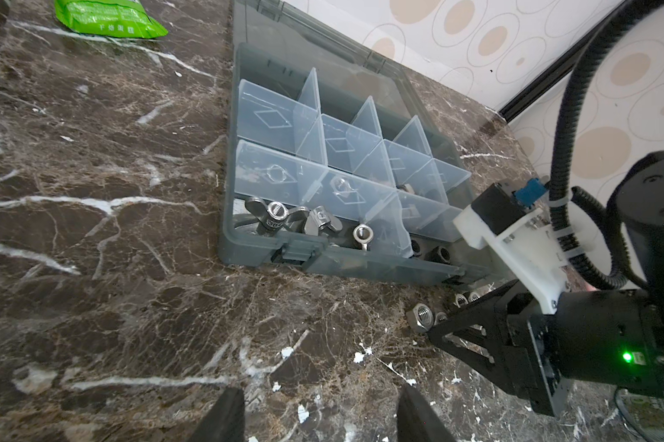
| fingertip line-up move for the dark grey organiser box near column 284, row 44 | left 4 cm; up 13 cm |
| the green packet near column 94, row 10 left/right of gripper | left |
| the green packet near column 94, row 10 offset from the gripper tips along pointing direction | 24 cm |
| the dark grey organiser box forward offset from the gripper tips along the gripper's pointing direction | 41 cm |
